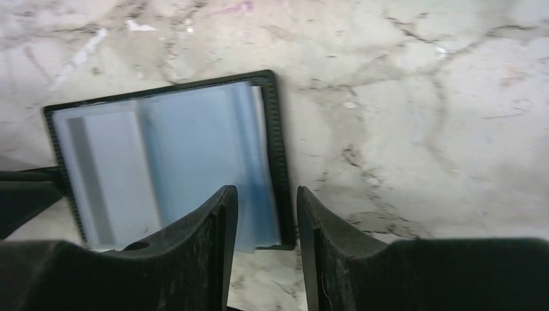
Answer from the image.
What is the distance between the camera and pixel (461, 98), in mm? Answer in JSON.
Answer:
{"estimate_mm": 141}
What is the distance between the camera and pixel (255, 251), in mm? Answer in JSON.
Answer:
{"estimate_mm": 183}
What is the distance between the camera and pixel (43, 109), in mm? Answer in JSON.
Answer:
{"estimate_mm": 185}
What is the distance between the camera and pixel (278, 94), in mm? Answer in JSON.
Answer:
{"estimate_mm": 156}
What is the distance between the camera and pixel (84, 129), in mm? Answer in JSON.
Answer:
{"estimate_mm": 180}
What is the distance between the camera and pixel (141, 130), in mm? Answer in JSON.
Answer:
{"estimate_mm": 172}
